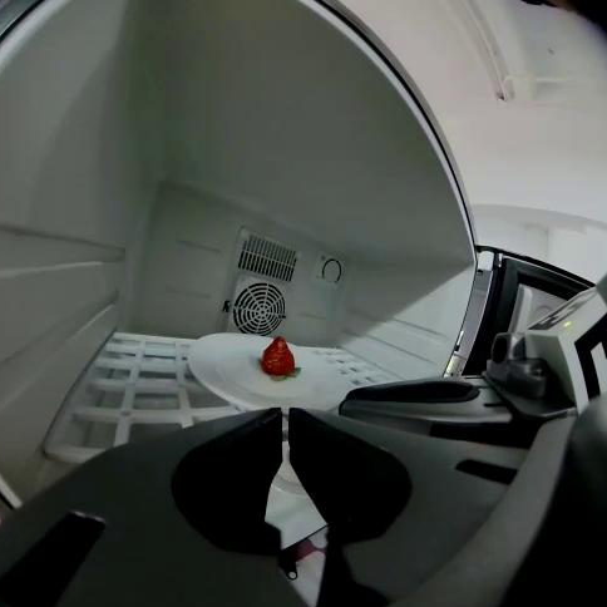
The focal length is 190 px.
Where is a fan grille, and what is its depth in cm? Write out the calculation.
Pixel: (258, 307)
Opposite edges: (232, 308), (285, 308)
Span in pixels = 285 - 232 = 53 px
True span ≈ 7.9 cm
Distance from the camera = focal length * true span / span in pixels = 190 * 7.9 / 53 = 28.3 cm
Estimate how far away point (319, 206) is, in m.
0.186
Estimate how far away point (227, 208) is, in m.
0.211
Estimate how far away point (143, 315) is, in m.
0.195
